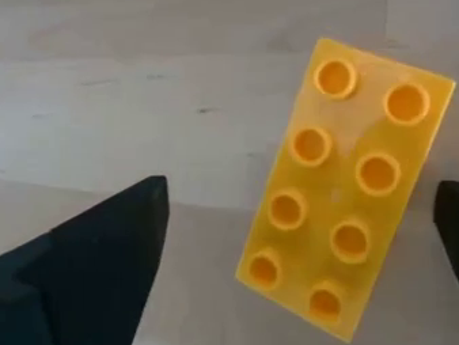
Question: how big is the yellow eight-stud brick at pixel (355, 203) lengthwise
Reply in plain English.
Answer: The estimate for the length of the yellow eight-stud brick at pixel (355, 203) is 2.4 inches.

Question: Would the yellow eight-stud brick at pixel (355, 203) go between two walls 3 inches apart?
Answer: Yes.

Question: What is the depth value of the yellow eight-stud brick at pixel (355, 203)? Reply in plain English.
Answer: Seen from the camera, the yellow eight-stud brick at pixel (355, 203) lies at a depth of 3.8 inches.

